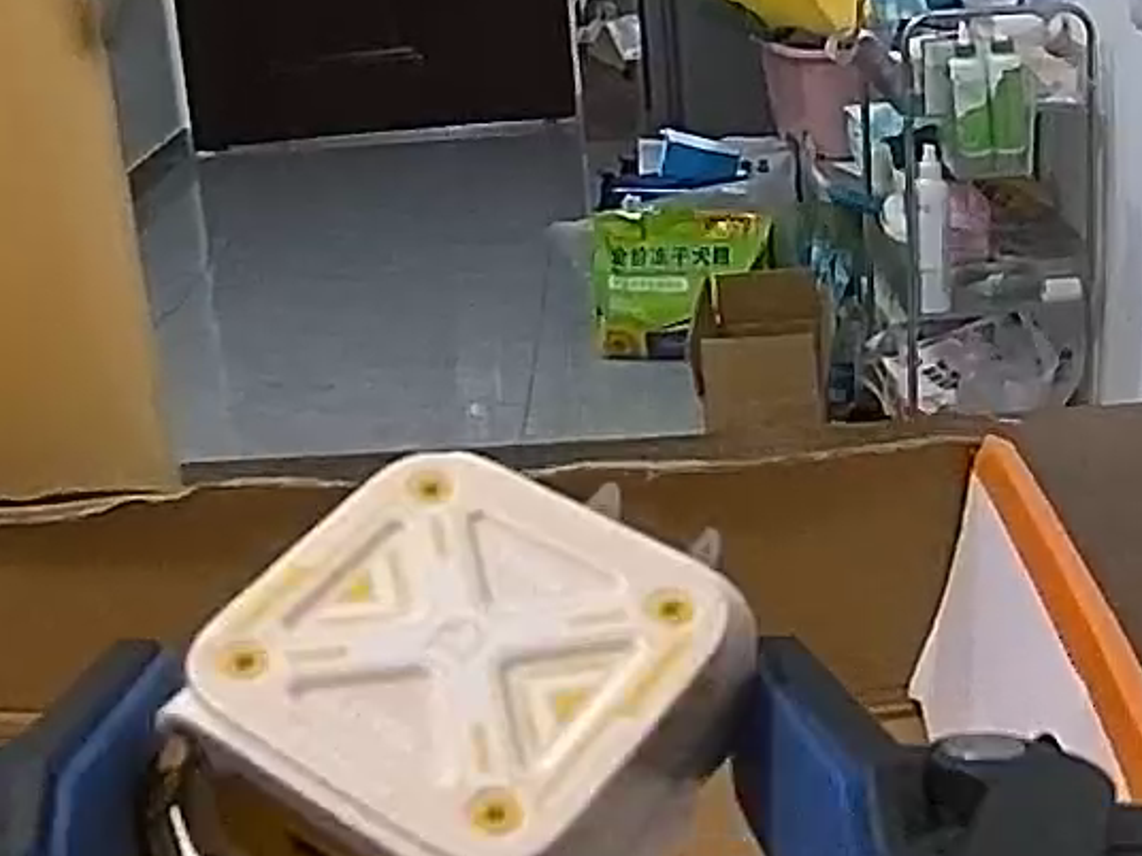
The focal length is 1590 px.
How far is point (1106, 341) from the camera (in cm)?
190.8
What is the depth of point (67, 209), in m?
0.432
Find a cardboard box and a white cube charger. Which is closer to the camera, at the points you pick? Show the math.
Cardboard box: at (755, 343), depth ≈ 206.0 cm
White cube charger: at (448, 737), depth ≈ 11.9 cm
Compare the depths: 11.9 < 206.0
Closer: white cube charger
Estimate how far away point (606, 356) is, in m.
2.853
